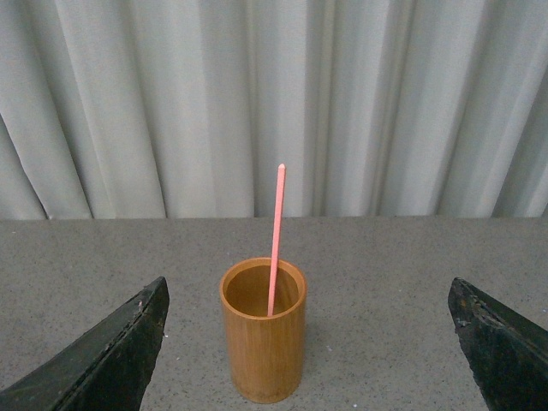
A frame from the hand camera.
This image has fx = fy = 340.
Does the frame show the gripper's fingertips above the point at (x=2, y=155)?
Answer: No.
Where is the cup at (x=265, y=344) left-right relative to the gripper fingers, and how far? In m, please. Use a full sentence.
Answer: The side offset from the fingertips to the cup at (x=265, y=344) works out to 0.016 m left.
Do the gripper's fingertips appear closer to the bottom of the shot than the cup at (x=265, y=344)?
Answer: No.
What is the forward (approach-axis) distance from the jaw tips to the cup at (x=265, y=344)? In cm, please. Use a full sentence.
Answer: Along the gripper's pointing direction, the cup at (x=265, y=344) lies ahead of the fingertips by 12.3 cm.
